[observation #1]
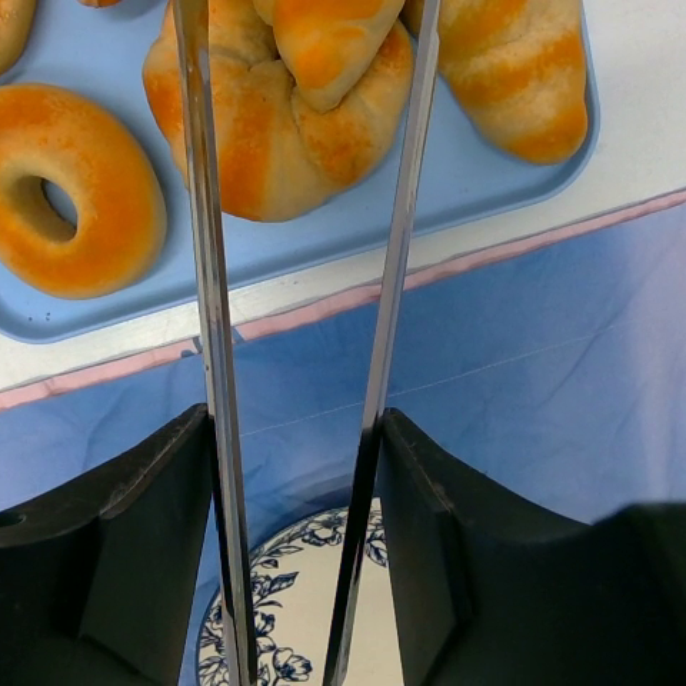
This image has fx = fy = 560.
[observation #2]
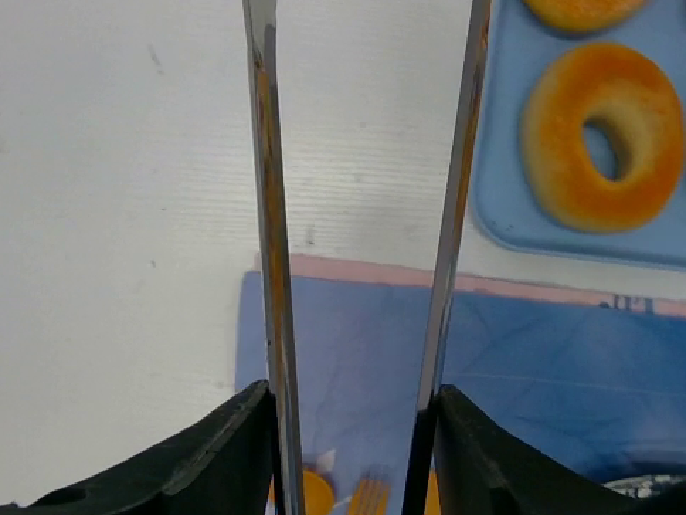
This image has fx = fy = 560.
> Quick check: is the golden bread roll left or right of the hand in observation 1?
left
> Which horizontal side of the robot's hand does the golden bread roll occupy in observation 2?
right
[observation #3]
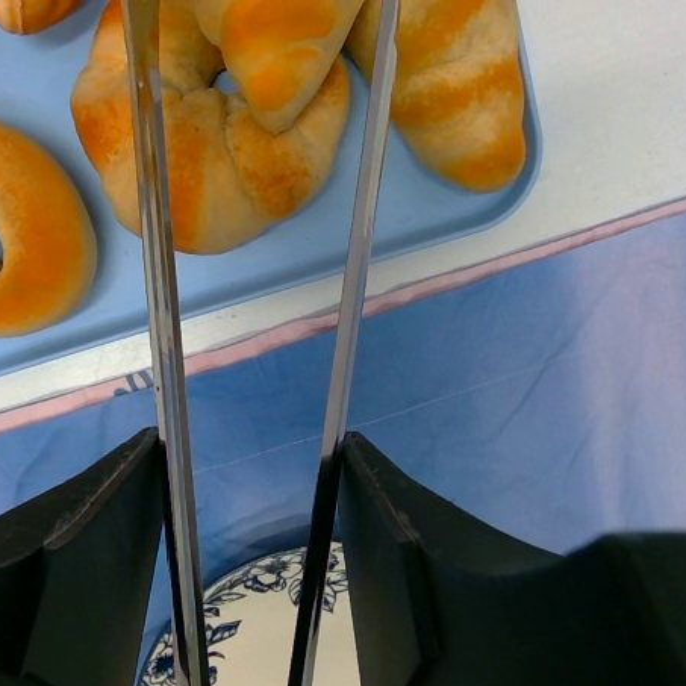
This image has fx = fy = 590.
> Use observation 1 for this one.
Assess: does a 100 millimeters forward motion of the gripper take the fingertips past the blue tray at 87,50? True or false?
false
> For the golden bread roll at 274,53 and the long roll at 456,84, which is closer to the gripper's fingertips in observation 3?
golden bread roll
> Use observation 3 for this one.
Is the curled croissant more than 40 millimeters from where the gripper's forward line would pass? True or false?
false
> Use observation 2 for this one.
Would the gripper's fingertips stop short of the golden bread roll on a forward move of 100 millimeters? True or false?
true
